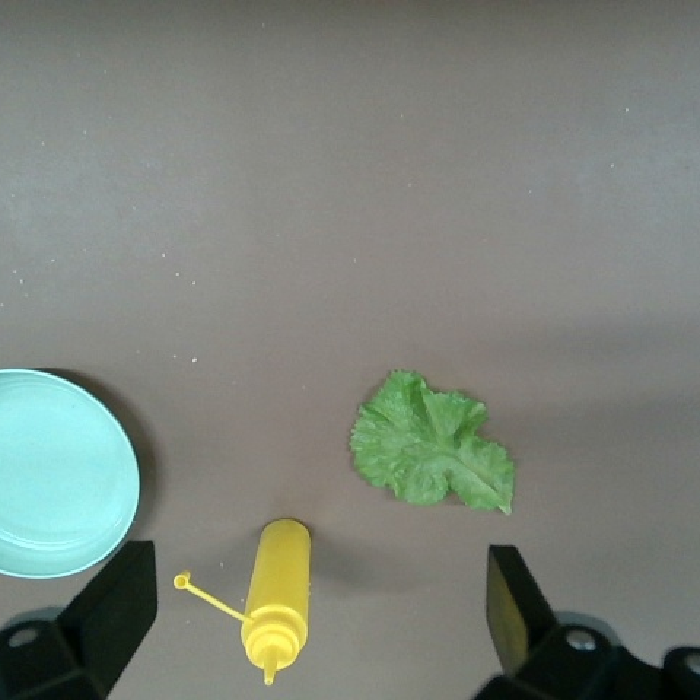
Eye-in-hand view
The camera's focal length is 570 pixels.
Seen from the wrist camera, is moving the yellow squeeze bottle near (274, 630) toward the leaf near (416, 445) a move to the right or to the left?
=> Right
To reach the yellow squeeze bottle near (274, 630), which vertical direction in the picture must the leaf near (416, 445) travel?
=> Down
Would the robot find the leaf near (416, 445) narrow enough for its fingers, which open to 8 centimetres? Return a boolean.
=> False
On the screen, which way vertically is the yellow squeeze bottle near (274, 630) from the mint green plate near (28, 474)? Up or down?
=> Down
